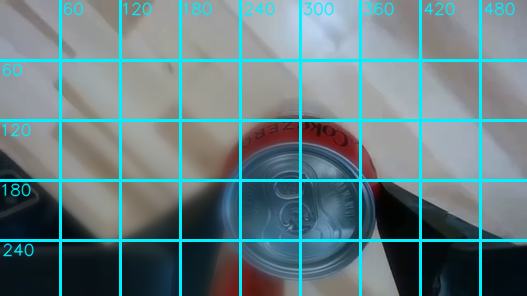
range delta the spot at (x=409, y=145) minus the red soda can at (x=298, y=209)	147 millimetres
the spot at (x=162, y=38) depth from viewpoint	242 millimetres
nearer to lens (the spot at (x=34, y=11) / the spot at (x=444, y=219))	The spot at (x=444, y=219)
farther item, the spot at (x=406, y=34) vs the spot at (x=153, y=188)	The spot at (x=153, y=188)
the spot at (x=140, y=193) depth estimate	274 millimetres
